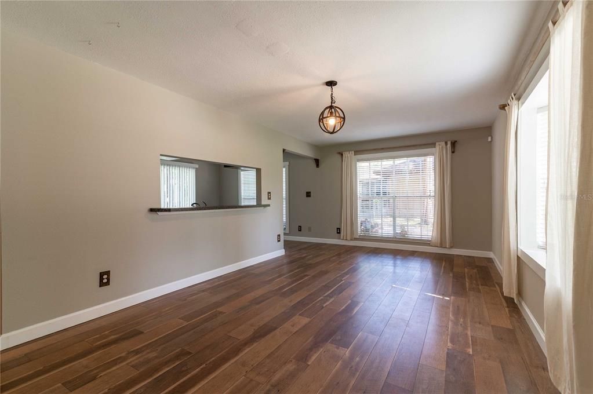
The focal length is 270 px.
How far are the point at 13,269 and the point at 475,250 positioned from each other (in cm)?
636

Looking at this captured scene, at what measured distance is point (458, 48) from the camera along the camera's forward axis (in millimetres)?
2320

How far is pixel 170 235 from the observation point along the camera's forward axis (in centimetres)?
323

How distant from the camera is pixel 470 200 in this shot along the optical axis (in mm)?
5102

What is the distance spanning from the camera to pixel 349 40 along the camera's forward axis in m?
2.19

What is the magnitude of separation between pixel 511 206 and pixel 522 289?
84 centimetres

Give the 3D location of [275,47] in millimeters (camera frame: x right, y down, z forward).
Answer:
(-183, -1275, 2275)

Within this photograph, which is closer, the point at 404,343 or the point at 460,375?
the point at 460,375

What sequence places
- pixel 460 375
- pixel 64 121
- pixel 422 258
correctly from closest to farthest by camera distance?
pixel 460 375
pixel 64 121
pixel 422 258

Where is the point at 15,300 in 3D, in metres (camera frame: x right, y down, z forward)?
(-2.18, 0.80, 2.08)

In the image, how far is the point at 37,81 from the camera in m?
2.21

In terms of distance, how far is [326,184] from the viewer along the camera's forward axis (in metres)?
6.66

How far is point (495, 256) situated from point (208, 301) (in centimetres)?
452

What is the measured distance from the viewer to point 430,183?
214 inches

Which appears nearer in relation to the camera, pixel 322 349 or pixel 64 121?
pixel 322 349

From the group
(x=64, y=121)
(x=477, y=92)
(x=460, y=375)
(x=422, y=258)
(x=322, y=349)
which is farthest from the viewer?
(x=422, y=258)

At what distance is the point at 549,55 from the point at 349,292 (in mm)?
2663

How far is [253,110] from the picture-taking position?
154 inches

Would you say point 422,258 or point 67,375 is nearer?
point 67,375

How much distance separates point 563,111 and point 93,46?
11.0ft

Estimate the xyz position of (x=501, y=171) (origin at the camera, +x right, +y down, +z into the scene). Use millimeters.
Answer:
(2822, -347, 3676)

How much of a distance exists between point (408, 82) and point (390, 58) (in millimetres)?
647

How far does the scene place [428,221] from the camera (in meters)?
5.50
